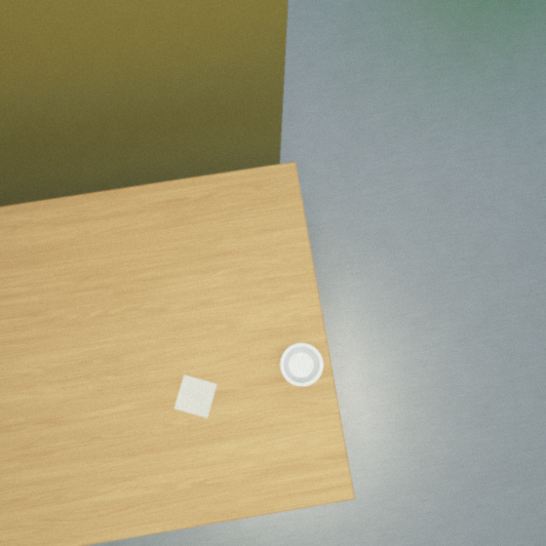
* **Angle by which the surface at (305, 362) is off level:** 1°
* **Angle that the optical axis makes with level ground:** 80°
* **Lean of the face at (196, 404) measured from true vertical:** 90°
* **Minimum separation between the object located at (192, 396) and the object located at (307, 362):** 10.0cm
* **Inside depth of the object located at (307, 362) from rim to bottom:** 1.8cm
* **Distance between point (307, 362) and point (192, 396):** 18.1cm
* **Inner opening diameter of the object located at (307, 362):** 5.4cm
